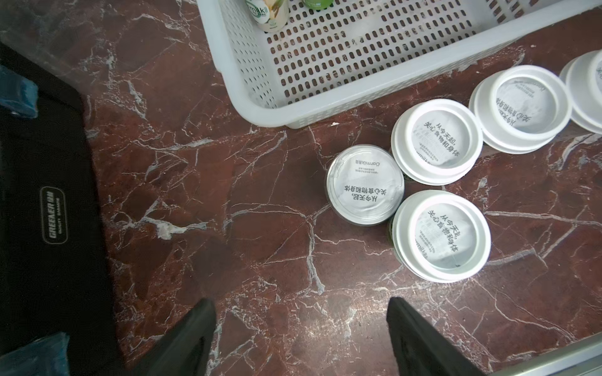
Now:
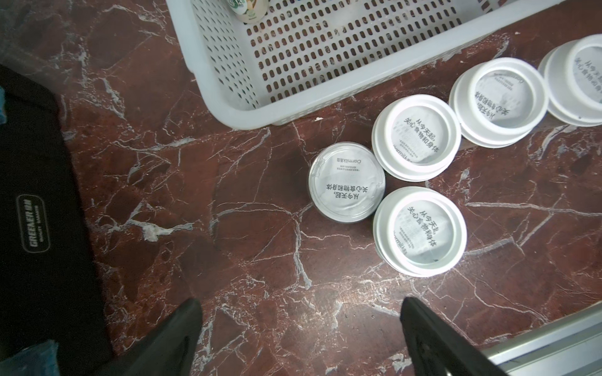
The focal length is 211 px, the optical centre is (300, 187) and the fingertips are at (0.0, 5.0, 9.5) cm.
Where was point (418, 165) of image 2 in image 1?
[439, 168]
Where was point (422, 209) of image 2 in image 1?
[442, 213]
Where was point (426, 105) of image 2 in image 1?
[446, 109]
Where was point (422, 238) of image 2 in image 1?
[443, 242]
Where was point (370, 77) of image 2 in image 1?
[388, 81]
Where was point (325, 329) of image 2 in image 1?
[338, 337]
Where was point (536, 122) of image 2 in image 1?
[559, 129]
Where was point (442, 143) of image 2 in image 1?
[463, 147]
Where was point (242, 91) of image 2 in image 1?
[263, 93]
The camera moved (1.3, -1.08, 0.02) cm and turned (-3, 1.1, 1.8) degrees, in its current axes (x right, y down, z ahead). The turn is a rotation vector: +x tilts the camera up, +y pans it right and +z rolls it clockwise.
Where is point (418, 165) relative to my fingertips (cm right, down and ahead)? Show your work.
In image 1: (439, 168)
Lens distortion: small
With the camera's turn undone = (439, 168) rotated by (3, -1.1, -1.8) degrees = (433, 153)
Shift in x = 433 - 418 = 15 px
Pixels from centre = 433 - 300 = 133 px
Depth = (focal length · move right - pixels from centre · move ahead) / shift = (211 · 1.3 - 133 · 0.02) / 15 = (274.3 - 2.66) / 15 = 271.64 / 15 = 18.1 cm
Right of the camera ≈ 10.1 cm
Down from the camera ≈ -1.7 cm
Offset = (right, down, depth) - fingertips = (10.1, -1.7, 18.1) - (0.0, 5.0, 9.5) = (10.1, -6.7, 8.6) cm
If I closed now, would that point be between the fingertips? no
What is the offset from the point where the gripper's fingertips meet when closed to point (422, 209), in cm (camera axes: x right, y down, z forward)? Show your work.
In image 1: (442, 213)
Lens distortion: small
With the camera's turn undone = (442, 213) rotated by (3, -1.1, -1.8) degrees = (436, 197)
Shift in x = 436 - 422 = 14 px
Pixels from centre = 436 - 300 = 136 px
Depth = (focal length · move right - pixels from centre · move ahead) / shift = (211 · 1.3 - 136 · 0.02) / 14 = (274.3 - 2.72) / 14 = 271.58 / 14 = 19.4 cm
Right of the camera = (x - centre x) · depth / focal length = (422 - 300) · 19.4 / 211 = 11.2 cm
Down from the camera = (y - centre y) · depth / focal length = (209 - 187) · 19.4 / 211 = 2.0 cm
Offset = (right, down, depth) - fingertips = (11.2, 2.0, 19.4) - (0.0, 5.0, 9.5) = (11.2, -3.0, 9.9) cm
If I closed now, would that point be between the fingertips? no
